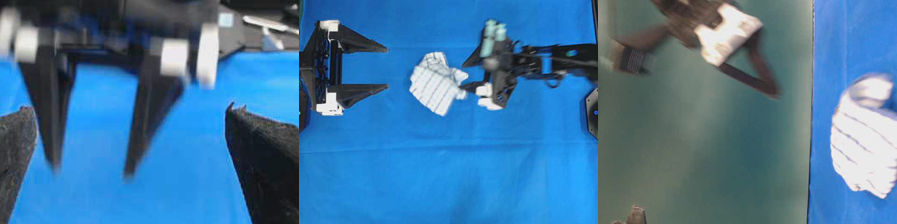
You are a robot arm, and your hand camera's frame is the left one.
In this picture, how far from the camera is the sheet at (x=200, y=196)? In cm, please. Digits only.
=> 54.4
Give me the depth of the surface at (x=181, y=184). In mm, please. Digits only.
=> 556
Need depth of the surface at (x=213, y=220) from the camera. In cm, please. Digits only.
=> 51.9
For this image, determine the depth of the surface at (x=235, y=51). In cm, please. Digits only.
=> 74.1
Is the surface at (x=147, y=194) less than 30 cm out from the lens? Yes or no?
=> no
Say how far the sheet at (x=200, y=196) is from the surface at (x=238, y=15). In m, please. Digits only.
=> 0.372
